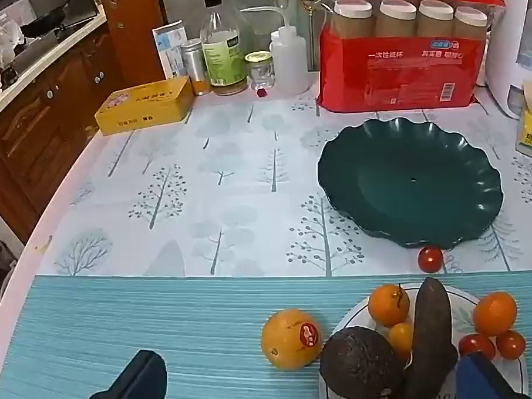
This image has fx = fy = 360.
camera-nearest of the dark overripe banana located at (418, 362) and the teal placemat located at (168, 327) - The dark overripe banana
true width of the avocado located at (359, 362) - 0.059 meters
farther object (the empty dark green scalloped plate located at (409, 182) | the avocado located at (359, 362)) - The empty dark green scalloped plate
